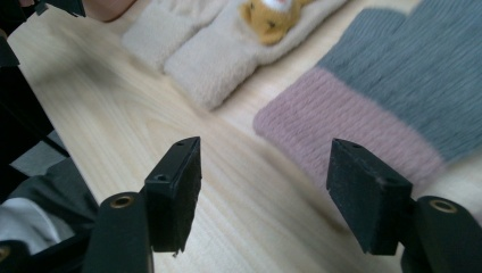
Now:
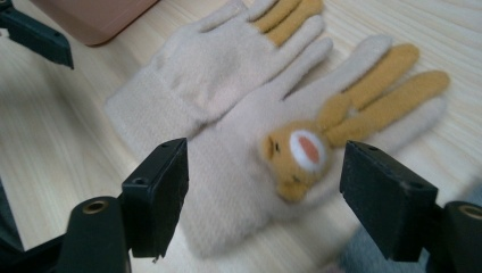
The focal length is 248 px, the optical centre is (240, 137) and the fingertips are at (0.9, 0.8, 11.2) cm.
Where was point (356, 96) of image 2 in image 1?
out of view
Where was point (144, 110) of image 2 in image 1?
[151, 31]
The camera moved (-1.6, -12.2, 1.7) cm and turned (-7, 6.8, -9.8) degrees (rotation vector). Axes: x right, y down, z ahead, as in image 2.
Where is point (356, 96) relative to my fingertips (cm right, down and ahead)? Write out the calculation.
Same point in image 1: out of view, so can't triangulate
Depth by eye ≈ 16.5 cm
Right of the camera = (x − centre x) × depth / focal length = (356 − 240) × 16.5 / 248 = 7.7 cm
Down from the camera = (y − centre y) × depth / focal length = (96 − 137) × 16.5 / 248 = -2.7 cm
From the fingertips = (right, down, depth) − fingertips = (7.7, -2.7, 16.5) − (0.9, 0.8, 11.2) = (6.8, -3.5, 5.3) cm
Between the fingers? no
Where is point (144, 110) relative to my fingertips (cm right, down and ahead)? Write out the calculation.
Same point in image 1: (151, 31)
Lens distortion: small
With the camera's turn undone = (151, 31) rotated by (7, -6.8, 9.8) degrees = (134, -32)
Shift in y = -32 − 110 = -142 px
Pixels from centre = -32 − 137 = -169 px
Depth = (focal length × move down − pixels from centre × move ahead) / shift = (248 × (-12.2) − (-169) × 1.7) / (-142) = (-3025.6 − (-287.3)) / (-142) = -2738.3 / (-142) = 19.3 cm
Right of the camera = (x − centre x) × depth / focal length = (144 − 240) × 19.3 / 248 = -7.5 cm
Down from the camera = (y − centre y) × depth / focal length = (110 − 137) × 19.3 / 248 = -2.1 cm
From the fingertips = (right, down, depth) − fingertips = (-7.5, -2.1, 19.3) − (0.9, 0.8, 11.2) = (-8.4, -2.9, 8.1) cm
Between the fingers? no
